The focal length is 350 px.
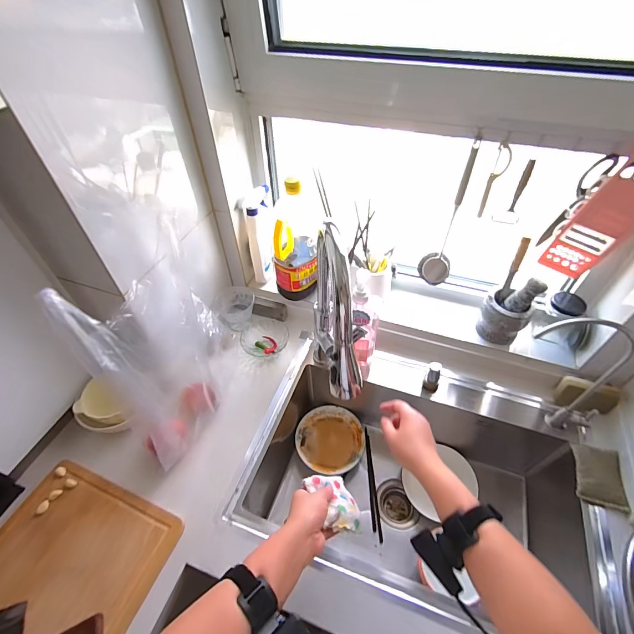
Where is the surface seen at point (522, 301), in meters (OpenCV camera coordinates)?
(0.448, -0.034, 0.756)

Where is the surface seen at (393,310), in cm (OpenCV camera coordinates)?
(20.6, -1.7, 93.9)

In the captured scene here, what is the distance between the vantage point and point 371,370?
899mm

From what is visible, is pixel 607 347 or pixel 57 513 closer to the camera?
pixel 57 513

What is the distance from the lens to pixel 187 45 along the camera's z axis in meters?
0.601

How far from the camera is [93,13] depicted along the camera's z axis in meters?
0.621

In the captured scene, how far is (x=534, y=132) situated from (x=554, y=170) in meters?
0.081

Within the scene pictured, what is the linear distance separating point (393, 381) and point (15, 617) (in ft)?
2.622

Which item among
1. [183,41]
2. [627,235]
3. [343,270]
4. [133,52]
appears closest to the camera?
[343,270]

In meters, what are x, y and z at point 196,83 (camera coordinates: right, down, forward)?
(-0.223, -0.432, 0.642)

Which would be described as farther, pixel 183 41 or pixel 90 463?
pixel 90 463

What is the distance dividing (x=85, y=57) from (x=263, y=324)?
0.638 meters

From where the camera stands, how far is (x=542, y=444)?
2.946 feet

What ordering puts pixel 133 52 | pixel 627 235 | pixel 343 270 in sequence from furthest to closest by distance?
1. pixel 133 52
2. pixel 627 235
3. pixel 343 270

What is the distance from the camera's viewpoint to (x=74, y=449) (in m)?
0.745

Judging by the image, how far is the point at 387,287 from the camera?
2.993 feet

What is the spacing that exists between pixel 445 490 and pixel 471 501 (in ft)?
0.101

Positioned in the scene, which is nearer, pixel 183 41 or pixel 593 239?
pixel 183 41

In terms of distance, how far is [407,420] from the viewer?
0.522 metres

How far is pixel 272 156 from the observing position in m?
0.848

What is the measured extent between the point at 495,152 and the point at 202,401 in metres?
0.729

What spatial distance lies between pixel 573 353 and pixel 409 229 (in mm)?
470

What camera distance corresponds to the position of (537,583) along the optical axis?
1.093ft
